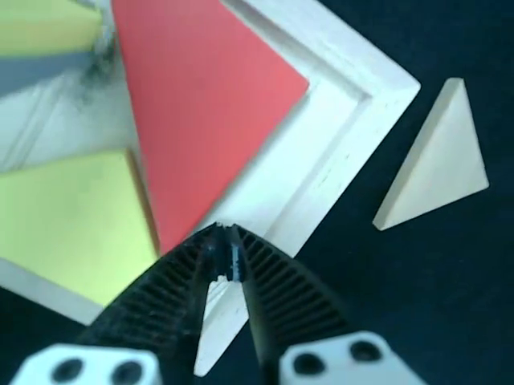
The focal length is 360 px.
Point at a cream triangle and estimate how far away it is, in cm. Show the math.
Pixel: (437, 160)
Edges: (410, 149), (485, 188)
Apparent size = √((485 - 410)² + (188 - 149)²) = 85 px
True size ≈ 2.6 cm
Depth = focal length · true size / apparent size = 360 · 2.6 / 85 = 11.0 cm
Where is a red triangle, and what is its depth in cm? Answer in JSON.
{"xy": [201, 103], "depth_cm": 10.9}
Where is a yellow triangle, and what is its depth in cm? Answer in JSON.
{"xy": [72, 216], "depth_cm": 11.7}
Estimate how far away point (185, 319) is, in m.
0.087
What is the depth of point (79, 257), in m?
0.121
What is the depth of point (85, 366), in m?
0.071
